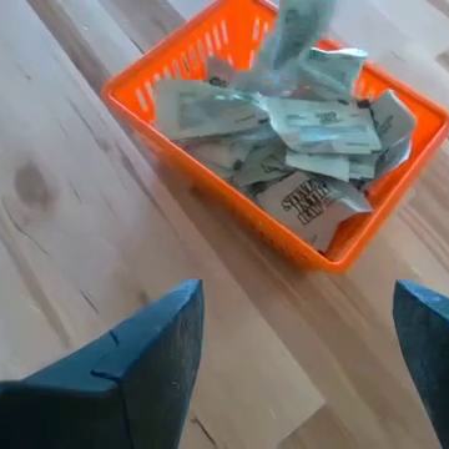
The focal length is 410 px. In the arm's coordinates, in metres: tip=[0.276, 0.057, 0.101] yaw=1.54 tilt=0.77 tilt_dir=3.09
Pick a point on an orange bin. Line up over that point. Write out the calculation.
Orange bin: pixel (227, 30)
Spot straight below the gripper: (280, 349)
Gap right in the image ≈ -0.034 m
Gap up in the image ≈ 0.185 m
Image right, in the arm's axes = (cos(yaw), sin(yaw)) = (cos(1.54), sin(1.54)) = (0.031, 1.000)
Image up, in the arm's axes = (-sin(yaw), cos(yaw)) = (-1.000, 0.031)
Move = gap right × image right + gap up × image up = -0.034 × (0.031, 1.000) + 0.185 × (-1.000, 0.031) = (-0.186, -0.028) m
Goal = tip + move = (0.276, 0.057) + (-0.186, -0.028) = (0.090, 0.029) m
Distance to move = √((-0.186)² + (-0.028)²) = 0.188 m
Already lined up (within 0.02 m)? 0.188 ≥ 0.02, so no
